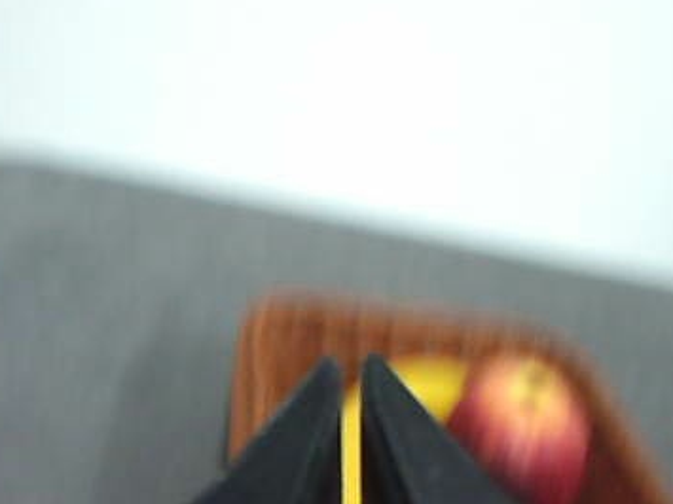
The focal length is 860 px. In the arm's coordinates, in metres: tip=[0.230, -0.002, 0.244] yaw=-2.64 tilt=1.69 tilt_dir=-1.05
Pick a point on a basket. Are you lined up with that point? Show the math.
Basket: at (283, 355)
Where the gripper would land if lowered vertically: below the picture
Offset right in the picture ≈ -0.009 m
Offset up in the picture ≈ 0.321 m
Picture right, in the arm's axes = (cos(yaw), sin(yaw)) = (cos(-2.64), sin(-2.64)) = (-0.877, -0.481)
Picture up, in the arm's axes = (-sin(yaw), cos(yaw)) = (0.481, -0.877)
Move = offset right × picture right + offset up × picture up = -0.009 × (-0.877, -0.481) + 0.321 × (0.481, -0.877) = (0.162, -0.277) m
Target = tip + move = (0.230, -0.002) + (0.162, -0.277) = (0.392, -0.279) m
Distance to move = √(0.162² + (-0.277)²) = 0.321 m
Lined up (within 0.02 m)? 0.321 ≥ 0.02, so no
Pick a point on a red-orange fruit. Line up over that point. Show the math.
Red-orange fruit: at (527, 429)
Where the gripper would land if lowered vertically: below the picture
Offset right in the picture ≈ 0.108 m
Offset up in the picture ≈ 0.250 m
Picture right, in the arm's axes = (cos(yaw), sin(yaw)) = (cos(-2.64), sin(-2.64)) = (-0.877, -0.481)
Picture up, in the arm's axes = (-sin(yaw), cos(yaw)) = (0.481, -0.877)
Move = offset right × picture right + offset up × picture up = 0.108 × (-0.877, -0.481) + 0.250 × (0.481, -0.877) = (0.026, -0.271) m
Target = tip + move = (0.230, -0.002) + (0.026, -0.271) = (0.256, -0.273) m
Distance to move = √(0.026² + (-0.271)²) = 0.272 m
Lined up to begin with (within 0.02 m)? 0.272 ≥ 0.02, so no
